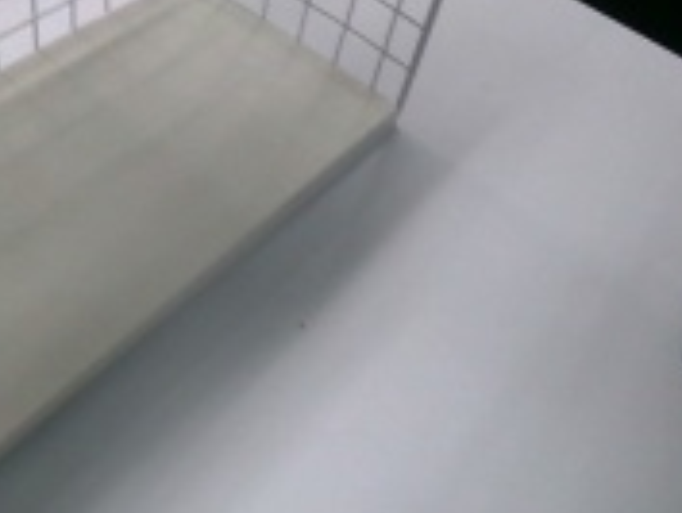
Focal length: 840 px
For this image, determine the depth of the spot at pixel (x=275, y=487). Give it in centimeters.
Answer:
31.2 centimeters
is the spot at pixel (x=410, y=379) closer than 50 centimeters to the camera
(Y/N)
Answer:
Y
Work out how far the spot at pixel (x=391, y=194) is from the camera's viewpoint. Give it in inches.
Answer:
16.5 inches
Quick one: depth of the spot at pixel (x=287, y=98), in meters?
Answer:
0.423 meters
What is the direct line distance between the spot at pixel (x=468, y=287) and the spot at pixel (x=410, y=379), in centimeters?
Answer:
6.1 centimeters
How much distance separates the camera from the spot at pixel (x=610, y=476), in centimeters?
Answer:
35.0 centimeters
